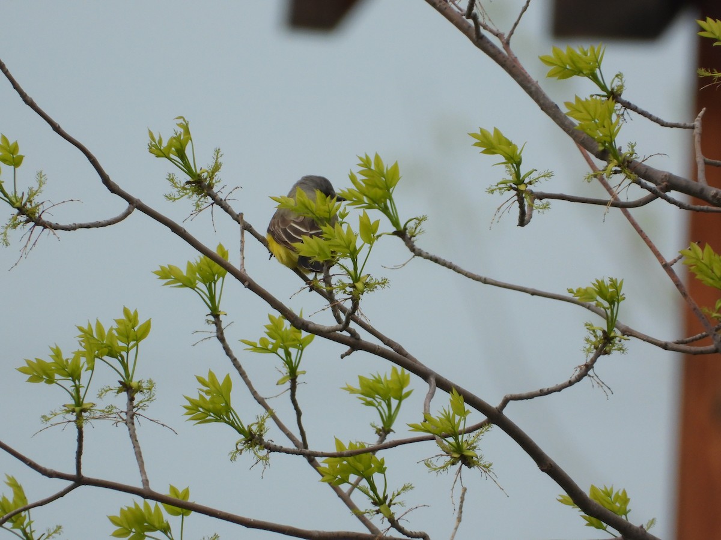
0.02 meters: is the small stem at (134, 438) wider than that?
no
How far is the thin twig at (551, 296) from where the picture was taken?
about 1.44 meters
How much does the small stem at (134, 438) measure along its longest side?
about 0.12 meters
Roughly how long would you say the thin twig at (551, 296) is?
about 0.40 meters
